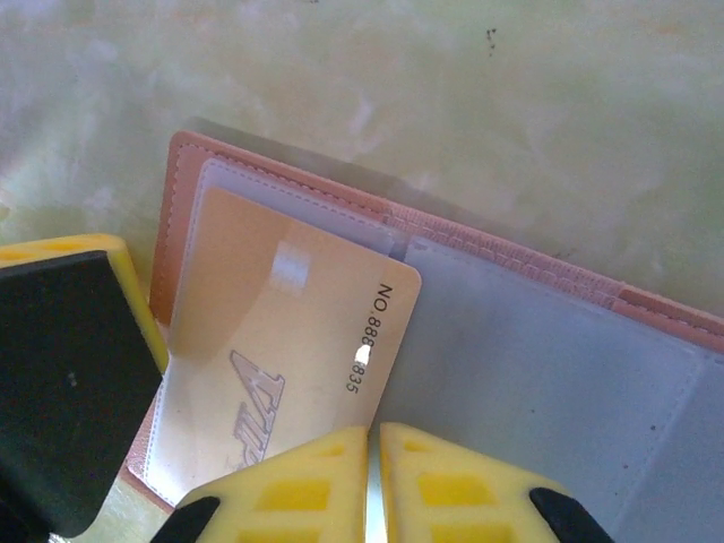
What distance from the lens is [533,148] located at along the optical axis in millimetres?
81

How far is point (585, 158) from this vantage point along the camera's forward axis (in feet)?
0.26

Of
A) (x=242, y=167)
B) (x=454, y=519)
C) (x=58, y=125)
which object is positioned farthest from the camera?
(x=58, y=125)

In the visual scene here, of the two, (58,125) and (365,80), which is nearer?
(365,80)

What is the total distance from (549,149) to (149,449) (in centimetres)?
13.2

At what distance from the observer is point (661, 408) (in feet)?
0.26

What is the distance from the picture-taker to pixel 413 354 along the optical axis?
95 millimetres

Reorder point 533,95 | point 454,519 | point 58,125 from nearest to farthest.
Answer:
point 454,519 < point 533,95 < point 58,125

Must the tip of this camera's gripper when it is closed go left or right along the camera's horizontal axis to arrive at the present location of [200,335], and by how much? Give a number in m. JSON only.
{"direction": "left", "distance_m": 0.045}

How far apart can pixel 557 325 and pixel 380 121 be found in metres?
0.05

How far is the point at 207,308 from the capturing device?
112 mm

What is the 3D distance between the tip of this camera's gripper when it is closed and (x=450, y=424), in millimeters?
17

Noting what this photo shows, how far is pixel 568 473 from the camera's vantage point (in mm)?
86

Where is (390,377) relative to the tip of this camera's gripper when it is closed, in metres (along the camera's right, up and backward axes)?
(0.004, 0.013, -0.005)

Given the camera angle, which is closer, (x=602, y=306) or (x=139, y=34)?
(x=602, y=306)

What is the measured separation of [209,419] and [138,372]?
25 mm

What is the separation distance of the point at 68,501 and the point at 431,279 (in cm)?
8.5

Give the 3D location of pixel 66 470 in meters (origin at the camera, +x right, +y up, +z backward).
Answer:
(-0.058, -0.038, -0.085)

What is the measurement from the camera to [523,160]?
0.08 meters

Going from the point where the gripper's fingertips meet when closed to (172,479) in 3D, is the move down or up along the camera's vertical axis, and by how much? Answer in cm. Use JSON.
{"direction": "down", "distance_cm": 2.3}

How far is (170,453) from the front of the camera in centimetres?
12.5

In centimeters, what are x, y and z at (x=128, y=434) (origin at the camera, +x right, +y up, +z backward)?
(-5.4, -3.7, -9.9)

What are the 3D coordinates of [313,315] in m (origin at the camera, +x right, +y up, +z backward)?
(-0.012, -0.010, -0.101)

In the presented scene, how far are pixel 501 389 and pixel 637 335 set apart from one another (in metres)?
0.03

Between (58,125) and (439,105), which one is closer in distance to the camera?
(439,105)

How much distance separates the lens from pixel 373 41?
8.9 cm

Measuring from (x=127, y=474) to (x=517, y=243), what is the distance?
13.4cm
